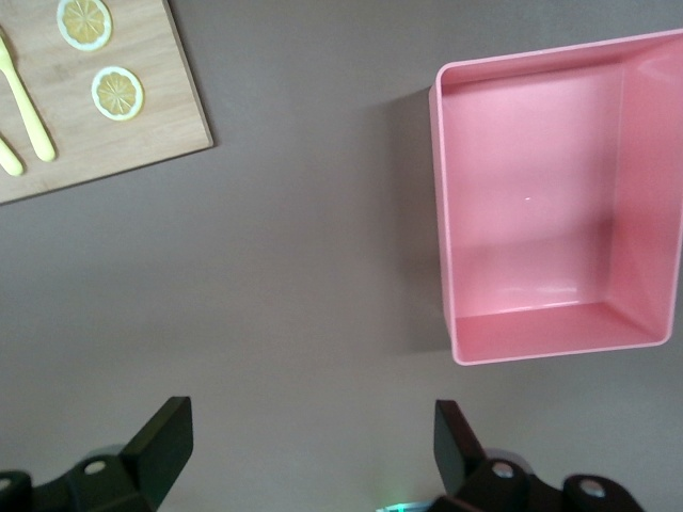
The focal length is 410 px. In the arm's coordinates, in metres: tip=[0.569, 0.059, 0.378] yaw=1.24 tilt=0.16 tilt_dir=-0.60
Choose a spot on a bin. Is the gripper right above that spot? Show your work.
Bin: pixel (443, 236)
Spot straight below the gripper: (345, 223)
Error right in the picture ≈ 0.113 m
Error up in the picture ≈ -0.003 m
Picture right, in the arm's axes = (cos(yaw), sin(yaw)) = (cos(1.24), sin(1.24)) = (0.325, 0.946)
Picture up, in the arm's axes = (-sin(yaw), cos(yaw)) = (-0.946, 0.325)
Move = error right × picture right + error up × picture up = 0.113 × (0.325, 0.946) + (-0.003) × (-0.946, 0.325) = (0.040, 0.106) m
Target = tip + move = (0.569, 0.059) + (0.040, 0.106) = (0.609, 0.165) m
Length of the move = √(0.040² + 0.106²) = 0.113 m
Lined up (within 0.02 m)? 0.113 ≥ 0.02, so no
